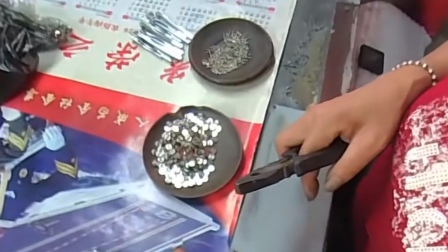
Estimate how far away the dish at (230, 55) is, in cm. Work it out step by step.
Edge pixels: (188, 51), (274, 52)
True span: about 12.0 cm
Span in the image = sqrt((274 - 188)^2 + (52 - 51)^2) = 86 px
Focal length: about 350 px
Distance from the camera = focal length * true span / span in the image = 350 * 12.0 / 86 = 48.8 cm
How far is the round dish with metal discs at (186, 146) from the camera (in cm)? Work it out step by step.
Edge pixels: (142, 151), (242, 151)
True span: about 12.2 cm
Span in the image = 242 - 142 = 100 px
Distance from the camera = focal length * true span / span in the image = 350 * 12.2 / 100 = 42.7 cm
